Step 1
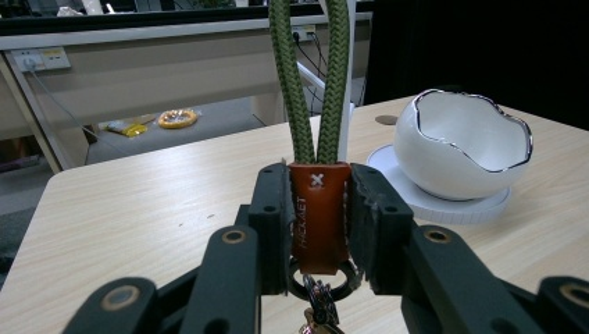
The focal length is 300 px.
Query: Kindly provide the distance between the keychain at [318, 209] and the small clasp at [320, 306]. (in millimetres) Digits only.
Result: 29
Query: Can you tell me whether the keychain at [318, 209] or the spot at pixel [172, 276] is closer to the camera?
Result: keychain at [318, 209]
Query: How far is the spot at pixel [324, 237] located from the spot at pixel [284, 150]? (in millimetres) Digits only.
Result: 381
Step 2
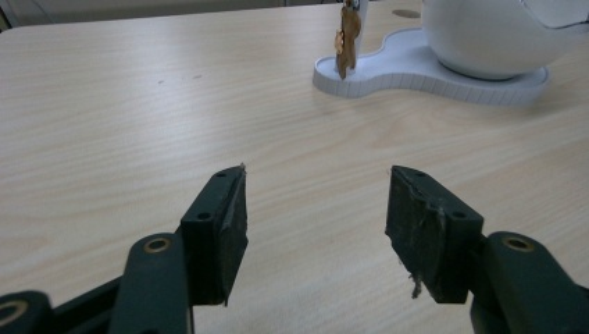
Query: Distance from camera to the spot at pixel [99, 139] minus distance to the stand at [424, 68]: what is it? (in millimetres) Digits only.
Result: -90
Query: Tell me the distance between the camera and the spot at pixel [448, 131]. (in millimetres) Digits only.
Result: 244
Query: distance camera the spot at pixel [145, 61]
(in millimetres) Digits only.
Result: 302
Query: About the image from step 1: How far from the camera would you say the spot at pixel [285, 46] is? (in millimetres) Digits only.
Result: 92
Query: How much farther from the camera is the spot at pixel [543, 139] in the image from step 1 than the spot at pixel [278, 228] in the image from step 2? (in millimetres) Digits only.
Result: 334
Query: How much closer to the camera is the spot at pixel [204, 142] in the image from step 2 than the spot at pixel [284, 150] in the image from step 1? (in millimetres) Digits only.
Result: 259
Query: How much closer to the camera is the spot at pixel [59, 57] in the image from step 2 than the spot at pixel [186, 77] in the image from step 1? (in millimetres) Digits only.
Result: 1172
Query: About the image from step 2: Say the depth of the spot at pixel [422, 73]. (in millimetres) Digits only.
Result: 288
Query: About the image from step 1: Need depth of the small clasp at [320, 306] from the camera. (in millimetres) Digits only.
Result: 89
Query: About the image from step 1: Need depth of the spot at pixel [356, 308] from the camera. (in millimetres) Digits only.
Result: 241
